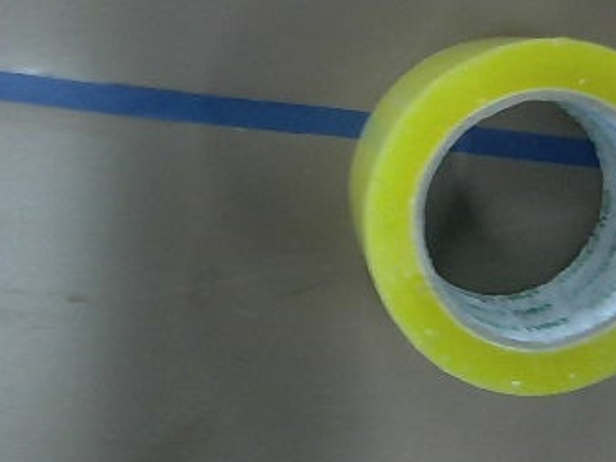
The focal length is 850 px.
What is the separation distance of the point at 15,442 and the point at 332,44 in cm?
15.4

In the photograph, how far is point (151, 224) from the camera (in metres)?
0.250

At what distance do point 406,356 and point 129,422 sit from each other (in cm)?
8.7

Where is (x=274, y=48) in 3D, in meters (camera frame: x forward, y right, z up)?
(0.239, -0.010, 0.052)

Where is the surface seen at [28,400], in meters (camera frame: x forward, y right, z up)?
(0.261, -0.085, -0.052)

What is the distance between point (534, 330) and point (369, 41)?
3.66 inches

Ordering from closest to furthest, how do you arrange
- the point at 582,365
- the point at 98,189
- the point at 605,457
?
the point at 582,365
the point at 98,189
the point at 605,457

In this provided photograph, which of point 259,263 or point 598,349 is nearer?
point 598,349

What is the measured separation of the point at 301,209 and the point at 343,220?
0.042ft

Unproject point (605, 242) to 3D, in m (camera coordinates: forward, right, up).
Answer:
(0.246, 0.087, -0.003)

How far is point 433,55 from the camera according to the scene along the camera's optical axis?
0.239 m

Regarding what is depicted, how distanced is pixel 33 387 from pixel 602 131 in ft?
0.596

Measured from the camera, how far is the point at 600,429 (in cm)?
26.8

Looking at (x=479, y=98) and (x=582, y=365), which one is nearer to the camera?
(x=479, y=98)

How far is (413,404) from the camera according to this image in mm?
265

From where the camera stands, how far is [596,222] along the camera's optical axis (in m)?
0.254

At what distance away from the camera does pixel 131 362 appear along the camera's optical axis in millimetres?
259

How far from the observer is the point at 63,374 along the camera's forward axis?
0.850 ft

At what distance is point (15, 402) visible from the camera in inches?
10.26

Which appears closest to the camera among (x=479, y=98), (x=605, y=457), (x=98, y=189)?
(x=479, y=98)

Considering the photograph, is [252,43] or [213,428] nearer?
[252,43]

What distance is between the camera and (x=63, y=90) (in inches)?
9.46

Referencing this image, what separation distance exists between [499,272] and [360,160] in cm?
5.9
